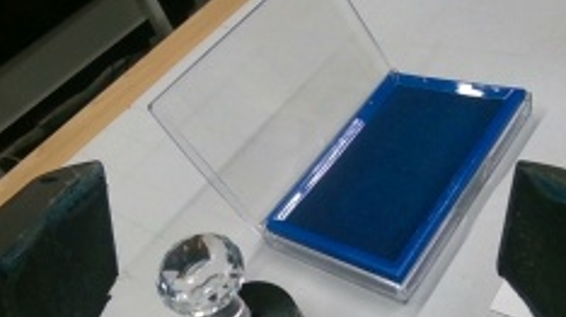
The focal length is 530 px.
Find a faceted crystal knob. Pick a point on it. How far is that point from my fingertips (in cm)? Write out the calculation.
Where the fingertips would meet: pixel (304, 205), depth: about 10.8 cm
Faceted crystal knob: pixel (204, 264), depth: about 19.5 cm
Ahead = object depth - fingertip depth = 19.5 - 10.8 = 8.7 cm
Right of the fingertips: about -3.3 cm
Down from the fingertips: about 1.8 cm
Distance = sqrt(ahead^2 + right^2 + down^2) = sqrt(8.7^2 + (-3.3)^2 + 1.8^2) = 9.5 cm
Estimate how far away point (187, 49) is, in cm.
51.8
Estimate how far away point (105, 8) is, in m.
1.71
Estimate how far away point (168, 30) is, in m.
1.78
